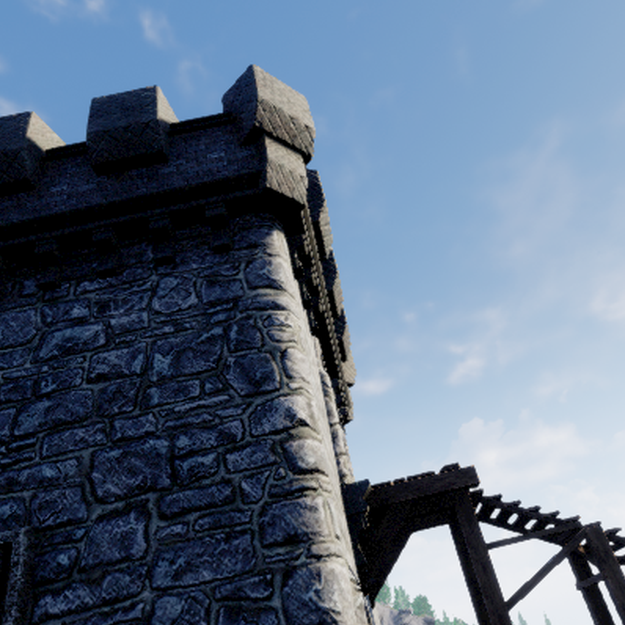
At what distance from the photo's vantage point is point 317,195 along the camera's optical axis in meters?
12.1

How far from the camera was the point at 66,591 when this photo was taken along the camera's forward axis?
19.9 ft

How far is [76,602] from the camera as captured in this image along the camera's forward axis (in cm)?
598

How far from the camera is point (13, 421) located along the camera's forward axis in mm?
7607

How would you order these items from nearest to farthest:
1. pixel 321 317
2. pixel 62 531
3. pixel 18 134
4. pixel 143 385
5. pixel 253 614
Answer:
pixel 253 614 → pixel 62 531 → pixel 143 385 → pixel 18 134 → pixel 321 317

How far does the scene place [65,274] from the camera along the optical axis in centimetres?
924

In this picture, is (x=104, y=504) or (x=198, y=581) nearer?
(x=198, y=581)

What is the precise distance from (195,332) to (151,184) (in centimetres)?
322

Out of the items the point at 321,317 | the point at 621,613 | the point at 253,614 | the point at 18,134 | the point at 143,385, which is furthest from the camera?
the point at 321,317

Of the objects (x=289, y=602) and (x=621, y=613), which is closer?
(x=289, y=602)

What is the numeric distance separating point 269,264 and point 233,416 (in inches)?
111

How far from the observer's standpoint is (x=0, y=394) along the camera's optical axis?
792 centimetres

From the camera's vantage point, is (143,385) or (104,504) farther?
(143,385)

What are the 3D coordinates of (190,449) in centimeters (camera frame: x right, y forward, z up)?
(-163, 688, -188)

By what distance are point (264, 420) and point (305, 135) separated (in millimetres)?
5997

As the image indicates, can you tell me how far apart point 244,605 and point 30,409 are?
4.36 metres

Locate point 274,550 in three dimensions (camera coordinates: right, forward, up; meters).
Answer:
(-0.45, 5.93, -2.86)

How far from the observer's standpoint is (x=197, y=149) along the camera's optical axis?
9965 mm

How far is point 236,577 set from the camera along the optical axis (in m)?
5.83

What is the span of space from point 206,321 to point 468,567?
314 inches

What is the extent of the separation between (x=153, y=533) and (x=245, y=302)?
11.8ft

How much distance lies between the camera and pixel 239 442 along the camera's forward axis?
6.83 meters

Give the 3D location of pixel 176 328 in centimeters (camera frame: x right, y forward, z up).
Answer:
(-211, 814, -28)
